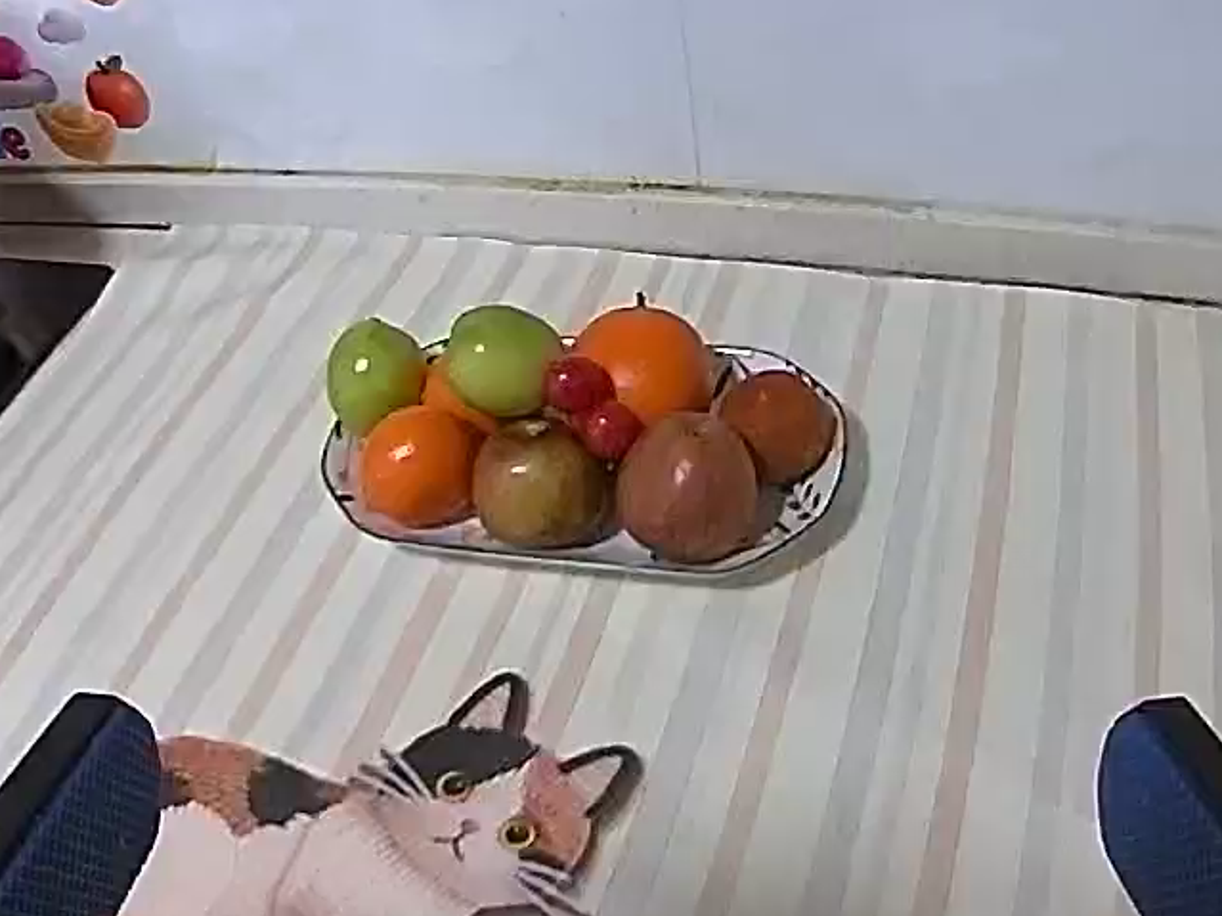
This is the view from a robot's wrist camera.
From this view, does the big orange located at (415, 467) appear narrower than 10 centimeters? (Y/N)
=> Y
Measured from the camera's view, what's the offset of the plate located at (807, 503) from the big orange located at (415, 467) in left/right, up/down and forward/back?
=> right by 19.0 centimeters, down by 1.8 centimeters, back by 0.0 centimeters
